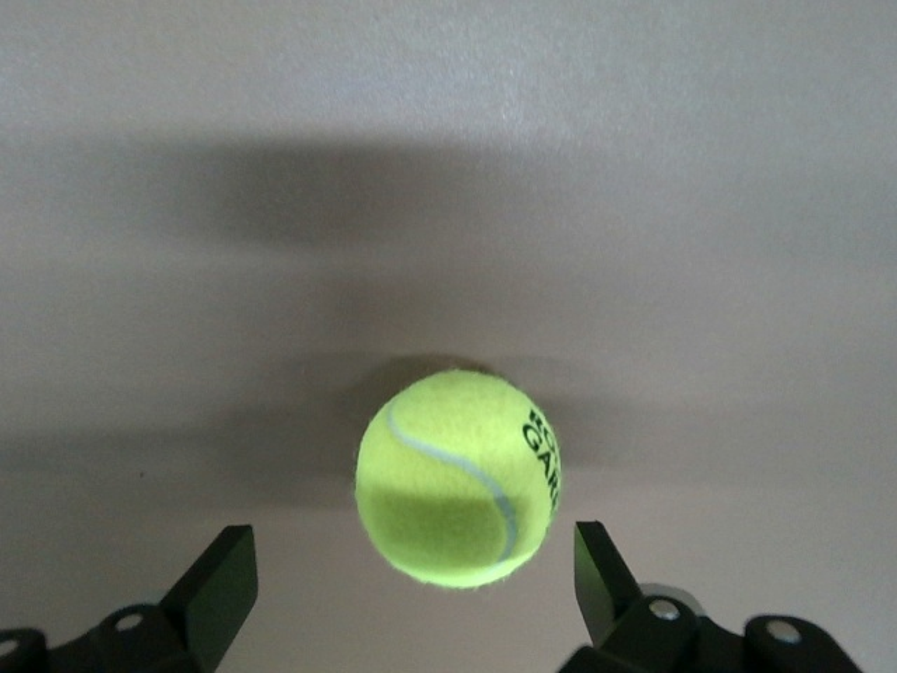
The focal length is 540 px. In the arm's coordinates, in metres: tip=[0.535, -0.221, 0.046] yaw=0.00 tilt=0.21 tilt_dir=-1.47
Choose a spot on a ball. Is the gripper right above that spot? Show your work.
Ball: pixel (459, 478)
Spot straight below the gripper: (416, 536)
Offset right in the picture ≈ 0.012 m
Offset up in the picture ≈ 0.026 m
Picture right, in the arm's axes = (cos(yaw), sin(yaw)) = (cos(0.00), sin(0.00)) = (1.000, 0.000)
Picture up, in the arm's axes = (-sin(yaw), cos(yaw)) = (0.000, 1.000)
Move = offset right * picture right + offset up * picture up = 0.012 * (1.000, 0.000) + 0.026 * (0.000, 1.000) = (0.012, 0.026) m
New position = tip + move = (0.535, -0.221) + (0.012, 0.026) = (0.547, -0.195) m
Distance to move = sqrt(0.012^2 + 0.026^2) = 0.029 m
Lined up (within 0.02 m)? 0.029 >= 0.02, so no
